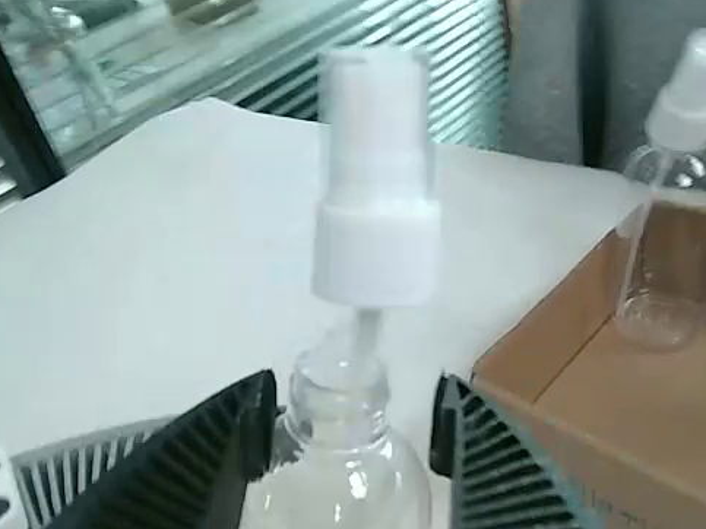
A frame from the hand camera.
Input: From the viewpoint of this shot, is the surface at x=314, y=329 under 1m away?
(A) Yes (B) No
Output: (A)
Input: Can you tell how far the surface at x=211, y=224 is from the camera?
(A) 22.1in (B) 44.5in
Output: (A)
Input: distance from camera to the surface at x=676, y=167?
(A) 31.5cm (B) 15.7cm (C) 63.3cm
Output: (A)
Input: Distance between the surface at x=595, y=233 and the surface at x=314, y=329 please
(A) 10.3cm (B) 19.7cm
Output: (B)
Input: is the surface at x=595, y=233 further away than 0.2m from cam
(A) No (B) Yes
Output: (B)
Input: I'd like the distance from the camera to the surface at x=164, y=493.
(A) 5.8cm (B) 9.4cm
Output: (B)
